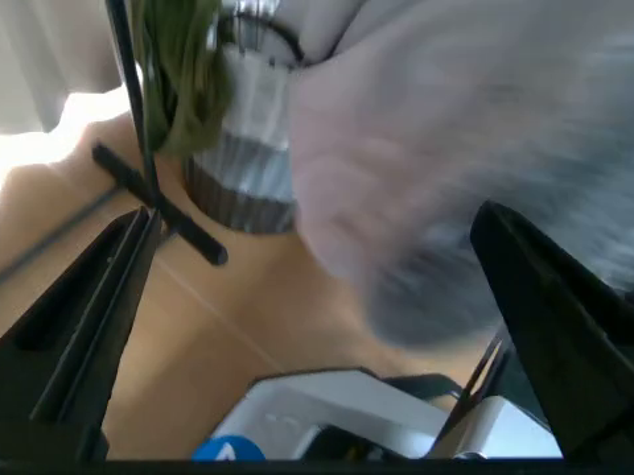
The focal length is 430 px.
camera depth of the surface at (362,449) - 554mm.
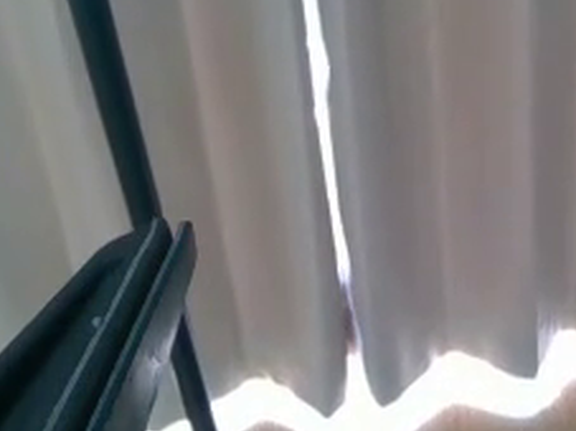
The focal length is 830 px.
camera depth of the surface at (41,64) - 815mm.
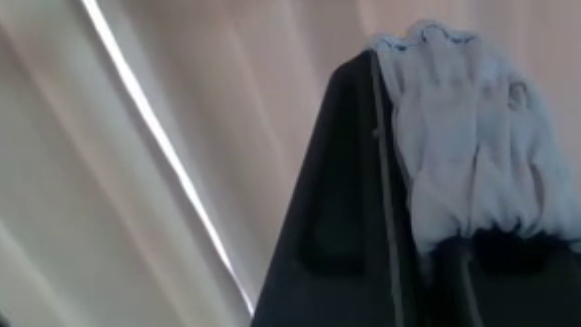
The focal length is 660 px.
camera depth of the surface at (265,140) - 832mm.
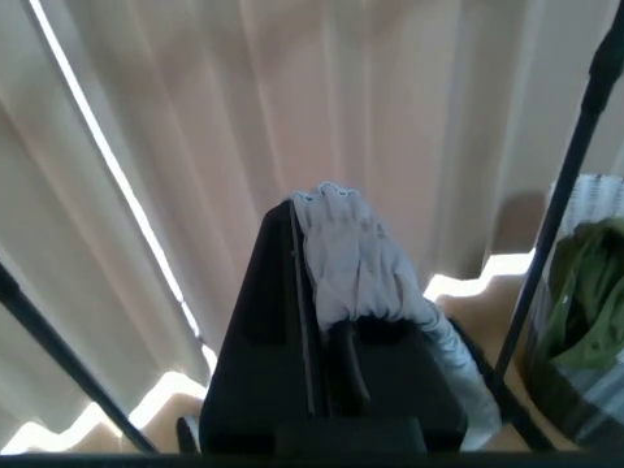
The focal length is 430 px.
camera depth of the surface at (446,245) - 1090mm.
